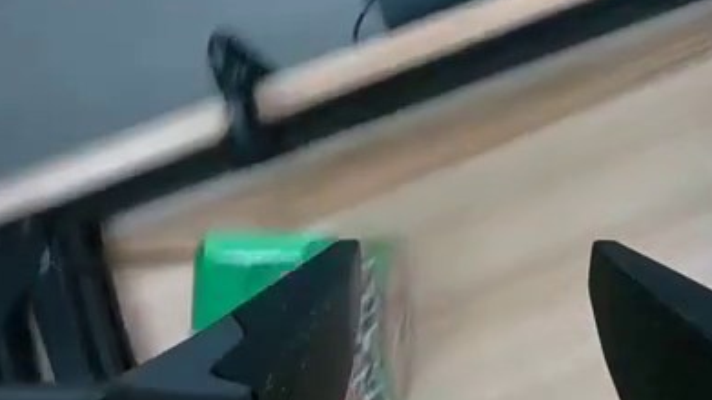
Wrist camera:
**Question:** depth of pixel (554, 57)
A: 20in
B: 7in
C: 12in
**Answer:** C

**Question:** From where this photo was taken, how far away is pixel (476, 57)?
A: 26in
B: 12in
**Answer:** B

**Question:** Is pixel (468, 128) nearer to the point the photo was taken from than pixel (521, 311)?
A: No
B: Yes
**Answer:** A

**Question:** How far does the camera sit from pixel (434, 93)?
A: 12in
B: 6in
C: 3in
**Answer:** A

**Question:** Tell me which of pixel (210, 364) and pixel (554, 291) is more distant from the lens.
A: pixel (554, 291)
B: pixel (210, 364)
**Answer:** A

